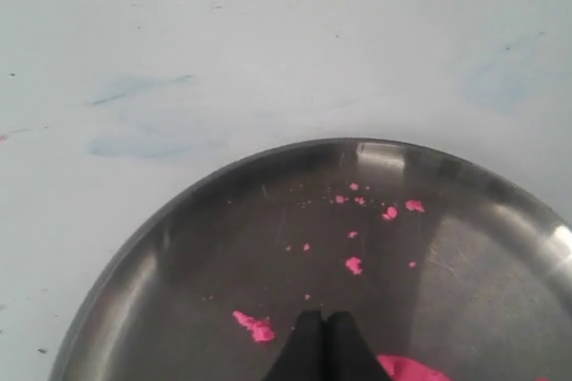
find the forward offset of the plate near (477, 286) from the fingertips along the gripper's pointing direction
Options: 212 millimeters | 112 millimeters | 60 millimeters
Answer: 112 millimeters
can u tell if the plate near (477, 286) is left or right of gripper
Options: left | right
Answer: right
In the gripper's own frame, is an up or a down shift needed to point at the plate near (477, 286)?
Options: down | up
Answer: down
